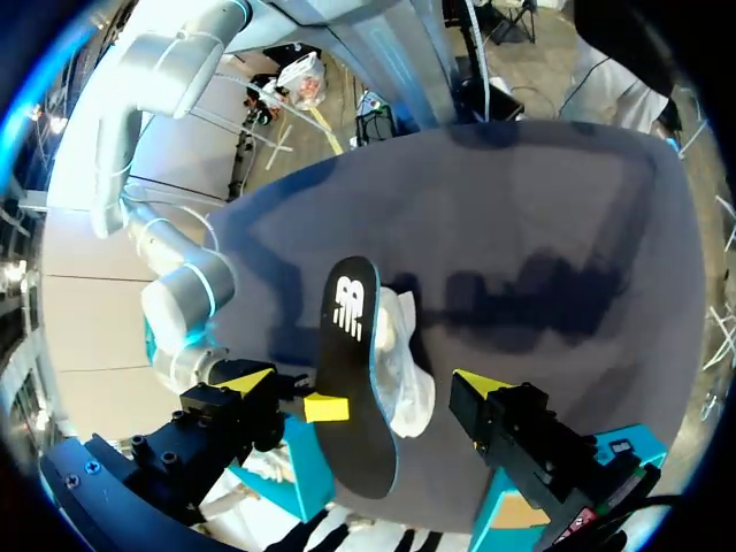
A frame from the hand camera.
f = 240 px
(1) Say which is nearer to the lens: the shoe located at (399, 368) or the insole located at (351, 346).
Solution: insole
(2) What's the range from the camera to the surface at (204, 301), in millimeters? Just the number.
Solution: 319
(3) What's the camera's distance to the surface at (292, 232), in millimeters? Just the number.
Solution: 599
(4) I'd like to know the distance between the insole located at (351, 346) and the shoe located at (399, 368). I need it in millimeters. Just the number.
Solution: 171
(5) Is the surface at (366, 414) in excess of 300 mm from the lens?
Solution: No
